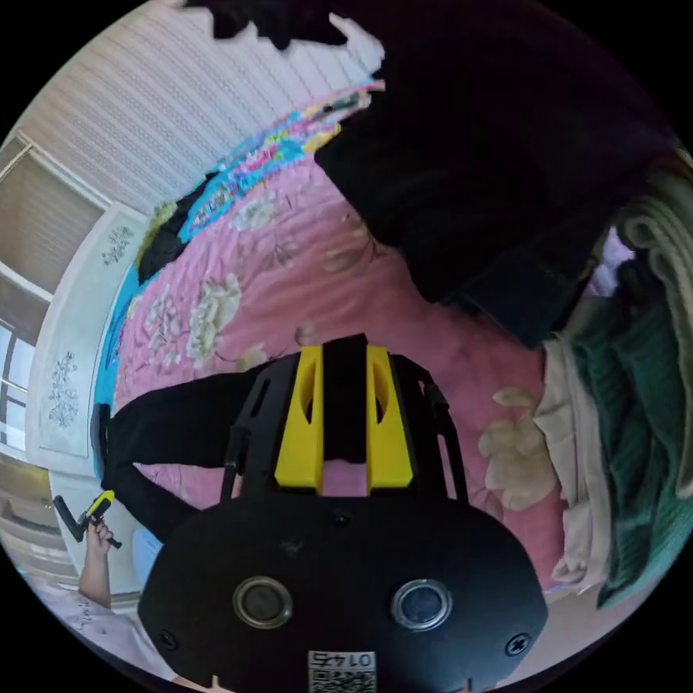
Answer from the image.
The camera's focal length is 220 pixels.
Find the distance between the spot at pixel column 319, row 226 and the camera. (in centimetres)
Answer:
38.3 centimetres
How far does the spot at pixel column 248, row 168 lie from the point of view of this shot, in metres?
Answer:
0.788 metres
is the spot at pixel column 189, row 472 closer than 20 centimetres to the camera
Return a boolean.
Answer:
false
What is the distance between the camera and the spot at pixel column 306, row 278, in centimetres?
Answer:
35.7 centimetres
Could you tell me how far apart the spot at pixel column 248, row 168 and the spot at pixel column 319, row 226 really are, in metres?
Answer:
0.845 metres
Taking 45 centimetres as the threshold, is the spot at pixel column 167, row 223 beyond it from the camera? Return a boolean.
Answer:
true
